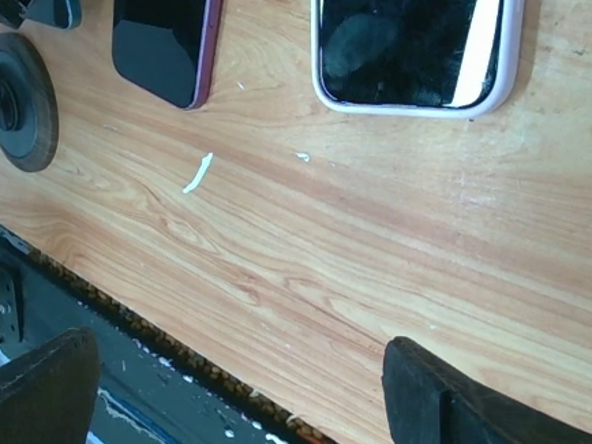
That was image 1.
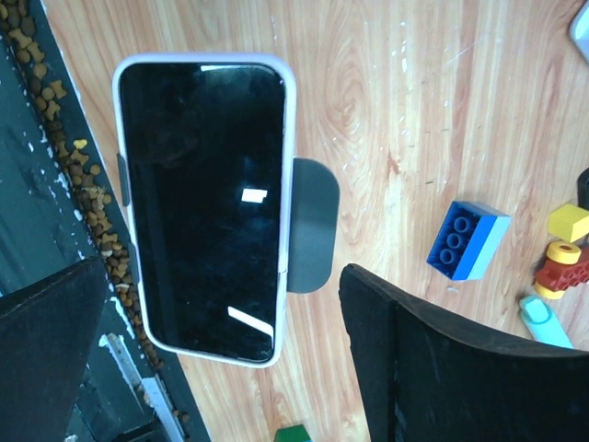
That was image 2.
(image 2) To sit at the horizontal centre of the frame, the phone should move right.
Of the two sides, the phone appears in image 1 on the right.
